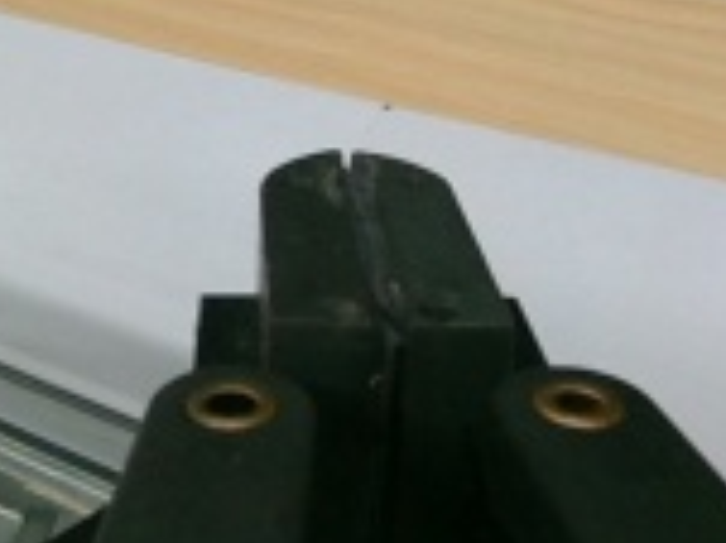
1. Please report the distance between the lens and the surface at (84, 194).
Around 327 millimetres
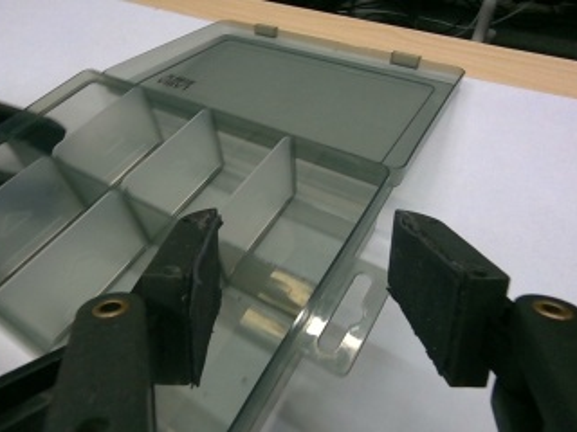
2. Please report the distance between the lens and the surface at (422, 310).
Around 87 millimetres
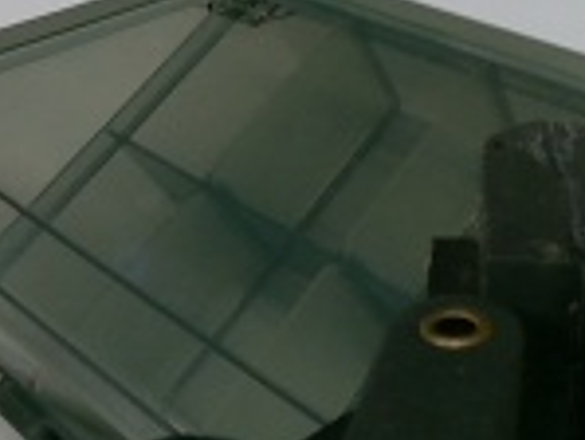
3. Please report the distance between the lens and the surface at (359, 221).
Around 203 millimetres
